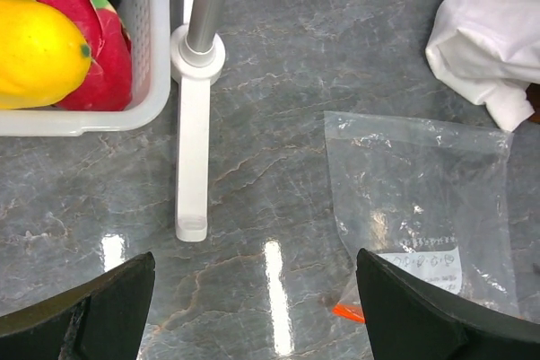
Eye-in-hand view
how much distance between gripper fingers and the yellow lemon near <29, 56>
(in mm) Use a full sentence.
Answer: Measured at the fingertips, my distance to the yellow lemon near <29, 56> is 166 millimetres.
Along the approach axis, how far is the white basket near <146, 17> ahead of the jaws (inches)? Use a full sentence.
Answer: Moving straight along its axis, the tool tip reaches the level of the white basket near <146, 17> after 8.3 inches.
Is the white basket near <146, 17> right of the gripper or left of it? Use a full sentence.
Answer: To reach the white basket near <146, 17>, the hand has to go left.
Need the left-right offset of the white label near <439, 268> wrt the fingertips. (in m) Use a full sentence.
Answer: The lateral move that lines the hand up with the white label near <439, 268> is 0.231 metres right.
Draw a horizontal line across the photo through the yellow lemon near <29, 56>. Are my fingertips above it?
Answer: No.
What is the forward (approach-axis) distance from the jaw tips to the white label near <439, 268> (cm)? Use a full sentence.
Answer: Only counting the approach direction, the white label near <439, 268> is forward of the fingertip plane by 15.0 centimetres.
